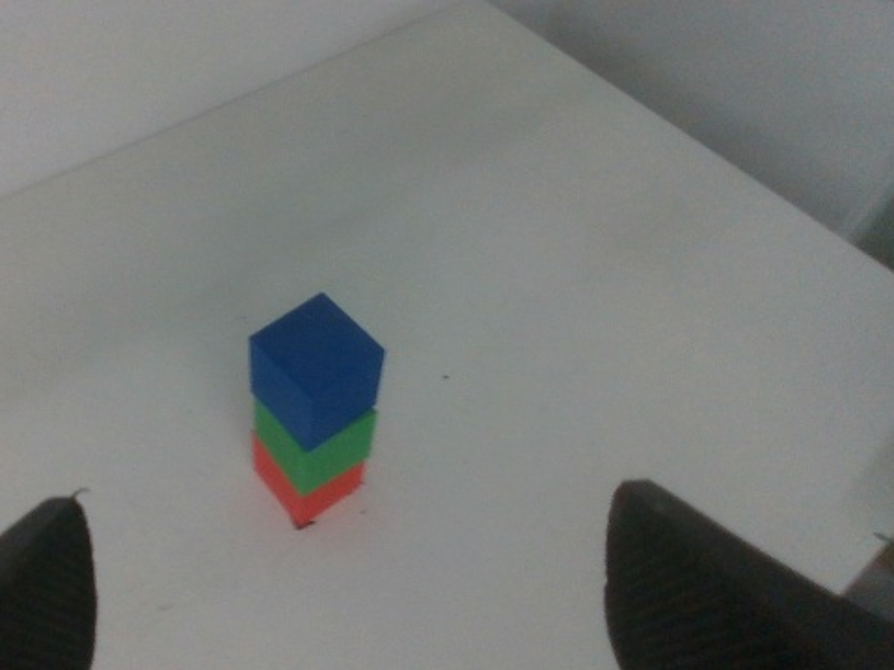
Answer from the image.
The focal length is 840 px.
Prompt: How far am I from the blue cube at (315, 354), measured at the fingertips (inches)?
Response: around 12.1 inches

